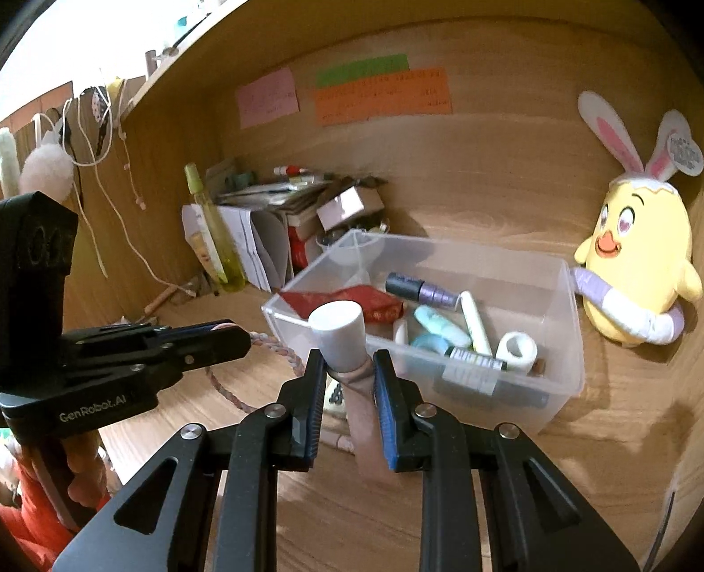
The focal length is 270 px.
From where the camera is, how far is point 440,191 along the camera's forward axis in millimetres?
358

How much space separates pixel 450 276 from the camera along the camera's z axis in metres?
0.302

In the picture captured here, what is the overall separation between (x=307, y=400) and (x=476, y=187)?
0.350 m

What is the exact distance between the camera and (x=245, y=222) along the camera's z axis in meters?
0.340

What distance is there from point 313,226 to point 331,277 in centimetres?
12.7

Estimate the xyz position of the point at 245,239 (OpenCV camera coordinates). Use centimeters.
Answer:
(-15.0, -6.6, 36.4)

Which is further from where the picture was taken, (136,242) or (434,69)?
(136,242)

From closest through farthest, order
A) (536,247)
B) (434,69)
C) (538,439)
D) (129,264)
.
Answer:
(538,439) → (434,69) → (536,247) → (129,264)

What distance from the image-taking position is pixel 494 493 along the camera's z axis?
0.052 metres

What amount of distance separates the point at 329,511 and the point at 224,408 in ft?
0.499

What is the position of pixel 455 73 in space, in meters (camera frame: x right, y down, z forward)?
(0.130, -0.267, 0.249)

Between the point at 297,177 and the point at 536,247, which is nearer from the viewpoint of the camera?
the point at 536,247

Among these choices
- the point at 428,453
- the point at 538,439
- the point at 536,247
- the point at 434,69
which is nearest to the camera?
the point at 428,453

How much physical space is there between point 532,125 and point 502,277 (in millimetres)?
199

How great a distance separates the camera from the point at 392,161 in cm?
36.7

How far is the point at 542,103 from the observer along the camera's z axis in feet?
0.704

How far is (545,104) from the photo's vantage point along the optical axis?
213 millimetres

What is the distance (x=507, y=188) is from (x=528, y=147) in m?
0.066

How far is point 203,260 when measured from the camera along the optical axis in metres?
0.430

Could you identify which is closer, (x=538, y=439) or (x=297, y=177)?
(x=538, y=439)

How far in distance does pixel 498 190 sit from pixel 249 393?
1.274 feet

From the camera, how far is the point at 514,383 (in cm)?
14.1

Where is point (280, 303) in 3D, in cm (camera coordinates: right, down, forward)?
(-6.5, 1.6, 24.5)
